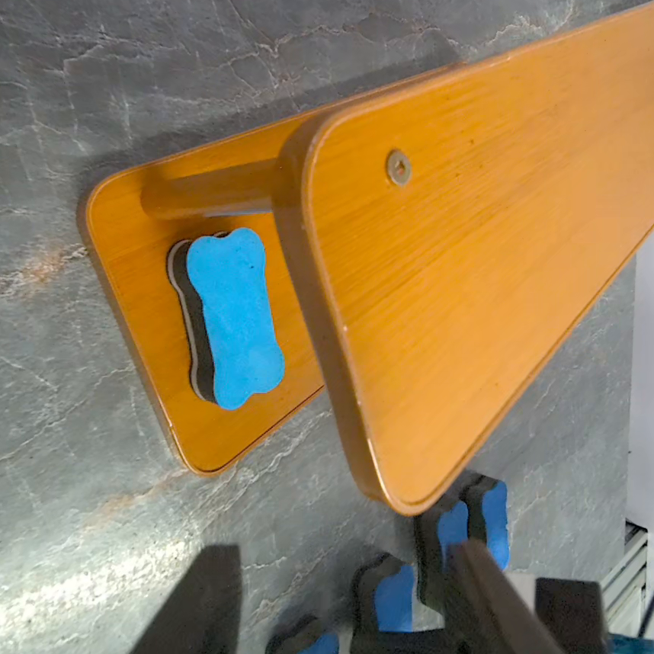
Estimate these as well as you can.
* **required jaw opening for the blue eraser at (218, 264) (centimetres):** 3.7
* **the blue eraser at (218, 264) camera range (centimetres):** 21.6
* **the blue eraser at (218, 264) real-world length (centimetres):** 6.9
